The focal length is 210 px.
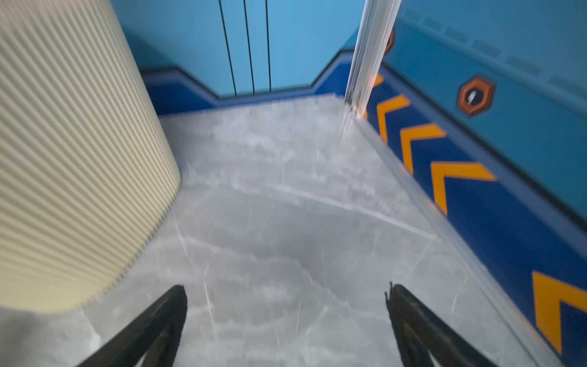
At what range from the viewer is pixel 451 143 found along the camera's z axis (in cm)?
29.6

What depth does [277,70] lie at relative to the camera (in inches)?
16.13

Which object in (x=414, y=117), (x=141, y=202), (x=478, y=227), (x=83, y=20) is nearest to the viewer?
(x=83, y=20)

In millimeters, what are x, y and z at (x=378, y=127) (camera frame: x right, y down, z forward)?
(198, -102, 446)

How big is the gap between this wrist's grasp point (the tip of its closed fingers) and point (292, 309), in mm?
131

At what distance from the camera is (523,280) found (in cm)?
23.9

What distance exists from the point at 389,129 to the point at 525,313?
0.305 m

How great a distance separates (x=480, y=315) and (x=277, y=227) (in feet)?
0.729

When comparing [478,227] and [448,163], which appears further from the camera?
[448,163]

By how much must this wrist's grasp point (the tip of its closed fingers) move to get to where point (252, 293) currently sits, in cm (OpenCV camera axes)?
(-3.5, 6.1, 11.8)

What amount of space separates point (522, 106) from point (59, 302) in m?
0.489

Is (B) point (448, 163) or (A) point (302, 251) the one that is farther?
(B) point (448, 163)

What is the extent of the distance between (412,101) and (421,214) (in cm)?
18.6

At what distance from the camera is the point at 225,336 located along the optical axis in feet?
0.622

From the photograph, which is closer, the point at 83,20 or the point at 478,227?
the point at 83,20

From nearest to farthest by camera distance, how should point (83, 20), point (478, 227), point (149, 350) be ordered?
point (149, 350) → point (83, 20) → point (478, 227)

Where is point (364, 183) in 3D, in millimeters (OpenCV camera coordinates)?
(114, 8, 303)

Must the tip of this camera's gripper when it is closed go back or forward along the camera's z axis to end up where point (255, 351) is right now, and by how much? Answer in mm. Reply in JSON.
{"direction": "forward", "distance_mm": 90}

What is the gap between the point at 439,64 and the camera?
0.293 metres

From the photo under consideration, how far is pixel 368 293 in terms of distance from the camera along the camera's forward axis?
21.4 centimetres

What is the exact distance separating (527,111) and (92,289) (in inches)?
18.35

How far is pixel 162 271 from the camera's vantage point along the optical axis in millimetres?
224

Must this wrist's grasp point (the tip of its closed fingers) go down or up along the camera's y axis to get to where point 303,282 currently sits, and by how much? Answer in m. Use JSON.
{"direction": "down", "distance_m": 0.053}

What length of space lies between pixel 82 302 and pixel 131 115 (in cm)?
18.0

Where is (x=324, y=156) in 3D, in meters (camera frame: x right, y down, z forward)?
(0.062, -0.033, 0.336)

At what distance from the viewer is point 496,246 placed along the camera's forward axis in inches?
10.21

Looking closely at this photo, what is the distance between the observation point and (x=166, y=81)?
368 millimetres
